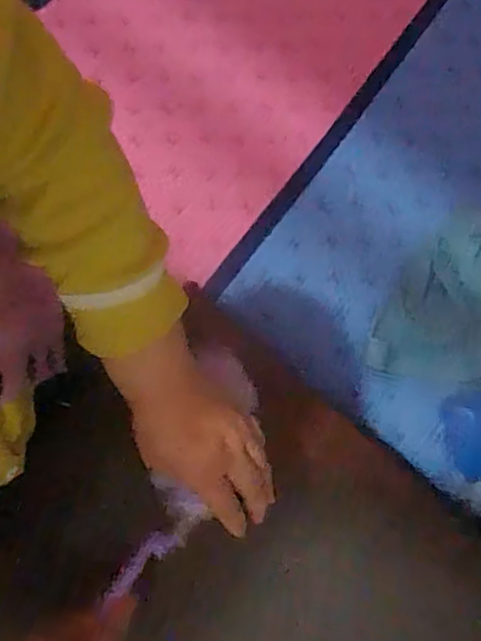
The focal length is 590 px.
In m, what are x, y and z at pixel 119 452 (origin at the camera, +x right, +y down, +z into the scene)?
(-0.149, 0.159, 0.756)

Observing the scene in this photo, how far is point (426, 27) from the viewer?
92.7 centimetres

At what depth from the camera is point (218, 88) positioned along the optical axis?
3.016 ft

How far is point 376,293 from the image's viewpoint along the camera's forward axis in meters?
0.845

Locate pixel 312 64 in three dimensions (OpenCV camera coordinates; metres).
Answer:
(0.121, -0.426, 0.939)

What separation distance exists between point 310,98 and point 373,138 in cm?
12.3

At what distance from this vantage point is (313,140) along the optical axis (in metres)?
0.907

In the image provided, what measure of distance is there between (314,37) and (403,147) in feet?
0.823

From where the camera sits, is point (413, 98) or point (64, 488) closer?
point (64, 488)

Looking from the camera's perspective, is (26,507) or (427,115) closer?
(26,507)

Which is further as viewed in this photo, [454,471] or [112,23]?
[112,23]

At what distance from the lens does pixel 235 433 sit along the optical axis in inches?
19.13

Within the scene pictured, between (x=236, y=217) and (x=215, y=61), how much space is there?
278mm

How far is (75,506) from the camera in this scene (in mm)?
725

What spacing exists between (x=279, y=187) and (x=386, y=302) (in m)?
0.237

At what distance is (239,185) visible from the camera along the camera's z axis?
2.934 ft

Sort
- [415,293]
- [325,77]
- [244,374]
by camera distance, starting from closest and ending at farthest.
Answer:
[244,374] < [415,293] < [325,77]

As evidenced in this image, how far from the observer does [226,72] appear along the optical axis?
0.926 m

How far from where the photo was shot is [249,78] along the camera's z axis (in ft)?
3.049

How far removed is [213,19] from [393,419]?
2.290 feet

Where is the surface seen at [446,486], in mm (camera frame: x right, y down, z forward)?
(258, 204, 776)

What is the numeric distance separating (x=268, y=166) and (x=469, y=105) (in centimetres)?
33.7

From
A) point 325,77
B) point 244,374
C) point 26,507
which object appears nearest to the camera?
point 244,374
